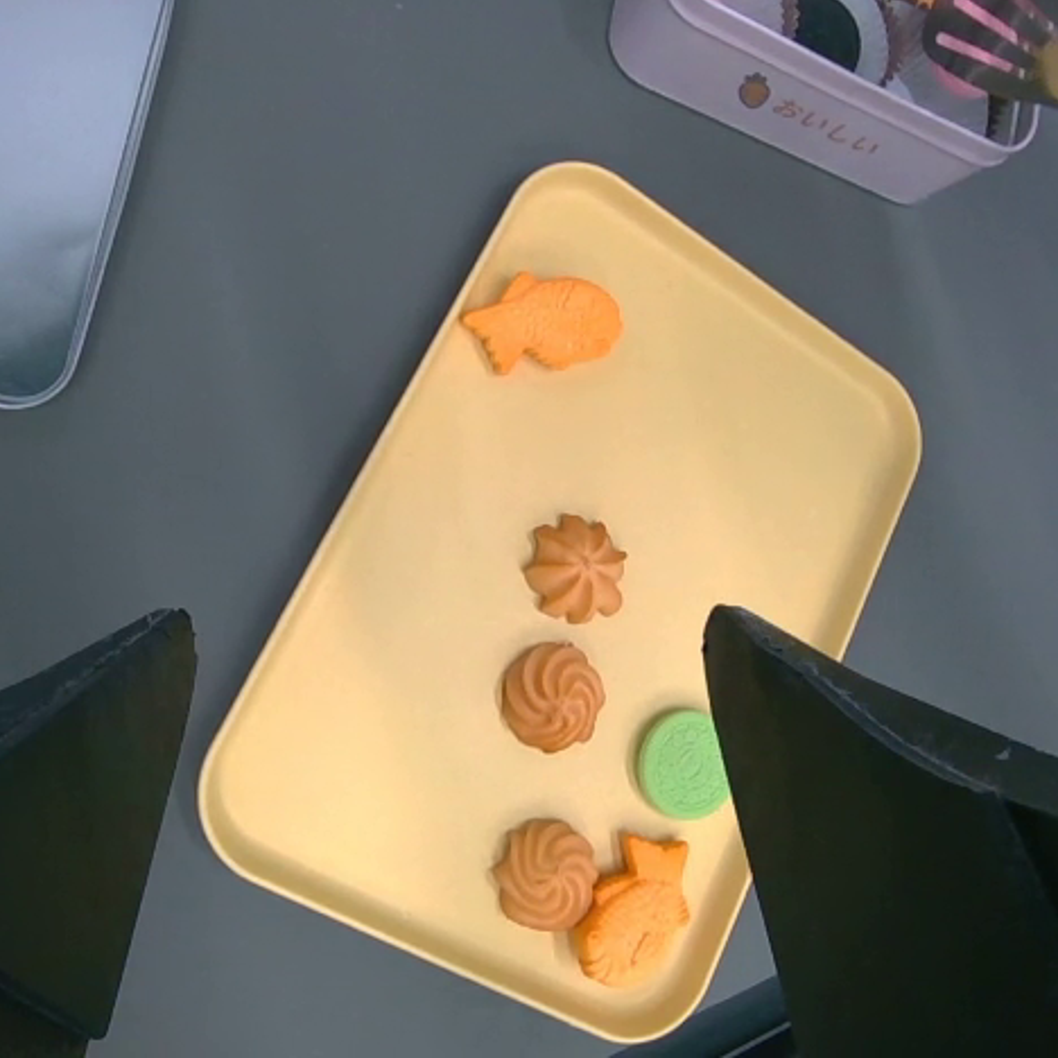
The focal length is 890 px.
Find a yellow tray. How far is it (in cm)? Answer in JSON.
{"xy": [742, 453], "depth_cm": 38.3}
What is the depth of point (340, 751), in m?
0.324
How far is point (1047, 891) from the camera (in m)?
0.063
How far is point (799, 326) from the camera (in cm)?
38.9
